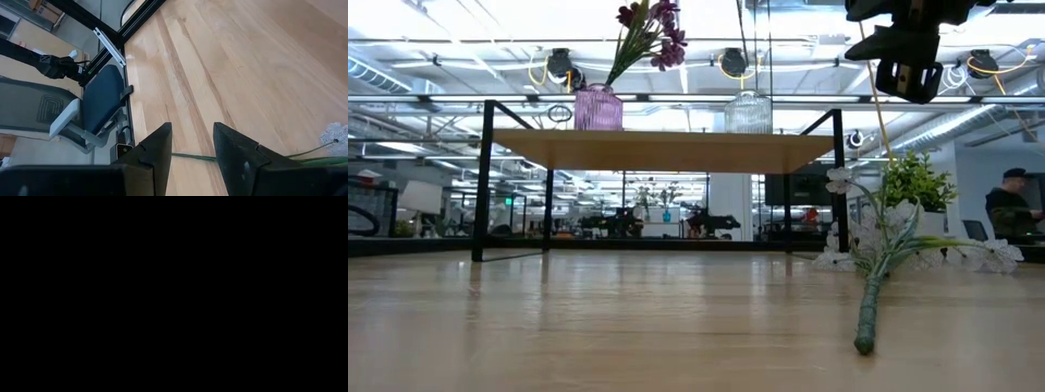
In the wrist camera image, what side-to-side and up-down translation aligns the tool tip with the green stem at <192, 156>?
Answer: Right: 0.019 m, down: 0.142 m.
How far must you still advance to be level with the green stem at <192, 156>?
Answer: 0.150 m.
